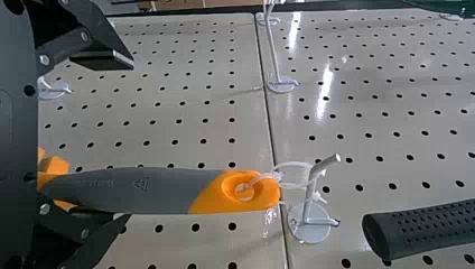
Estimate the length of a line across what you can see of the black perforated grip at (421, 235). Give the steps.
True size ≈ 2.3 cm
Endpoints: (417, 208), (424, 251)
Size in pixels = √((424 - 417)² + (251 - 208)²) = 44 px
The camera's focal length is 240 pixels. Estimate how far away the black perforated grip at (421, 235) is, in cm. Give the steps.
Depth = focal length × true size / size in pixels = 240 × 2.3 / 44 = 12.5 cm
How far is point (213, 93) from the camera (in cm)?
29.0
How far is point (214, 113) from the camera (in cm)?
26.9
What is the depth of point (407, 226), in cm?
13.1
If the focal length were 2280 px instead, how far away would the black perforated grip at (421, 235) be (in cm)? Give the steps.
Depth = focal length × true size / size in pixels = 2280 × 2.3 / 44 = 119.2 cm
